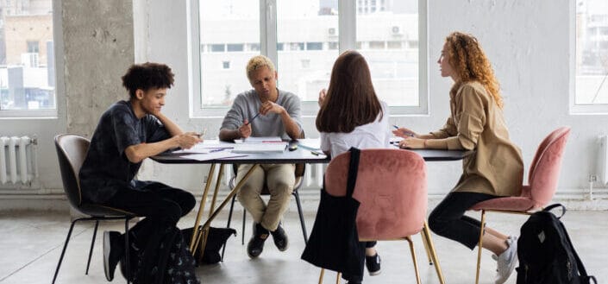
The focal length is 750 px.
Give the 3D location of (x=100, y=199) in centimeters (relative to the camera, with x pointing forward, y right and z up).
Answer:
(341, -93, -26)

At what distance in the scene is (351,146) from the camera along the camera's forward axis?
10.6ft

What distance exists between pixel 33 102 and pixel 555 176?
4122 millimetres

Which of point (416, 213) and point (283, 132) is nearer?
point (416, 213)

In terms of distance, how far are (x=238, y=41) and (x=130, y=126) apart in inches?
93.9

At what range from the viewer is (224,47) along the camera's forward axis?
563cm

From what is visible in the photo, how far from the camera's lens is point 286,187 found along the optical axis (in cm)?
402

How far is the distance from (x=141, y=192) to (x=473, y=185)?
60.0 inches

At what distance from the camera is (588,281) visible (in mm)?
3049

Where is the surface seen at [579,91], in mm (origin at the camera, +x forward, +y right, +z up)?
(5527, 2033, 376)

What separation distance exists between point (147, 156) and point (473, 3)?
2955 mm

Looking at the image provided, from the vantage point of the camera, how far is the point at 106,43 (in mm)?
5164

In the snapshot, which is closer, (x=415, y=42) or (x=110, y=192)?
(x=110, y=192)

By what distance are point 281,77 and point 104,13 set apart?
1.35 metres

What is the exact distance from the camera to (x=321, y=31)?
18.2 feet

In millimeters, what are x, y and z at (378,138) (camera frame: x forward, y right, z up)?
(3258, 323, 15)

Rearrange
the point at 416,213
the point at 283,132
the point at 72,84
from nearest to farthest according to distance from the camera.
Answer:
1. the point at 416,213
2. the point at 283,132
3. the point at 72,84

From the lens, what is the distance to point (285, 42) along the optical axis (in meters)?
5.58

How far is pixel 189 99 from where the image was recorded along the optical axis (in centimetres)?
552

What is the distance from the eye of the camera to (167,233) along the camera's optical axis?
3.33 m

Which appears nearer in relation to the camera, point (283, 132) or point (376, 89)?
point (283, 132)

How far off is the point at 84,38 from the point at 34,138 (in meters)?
0.99

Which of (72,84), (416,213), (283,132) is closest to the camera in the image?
(416,213)
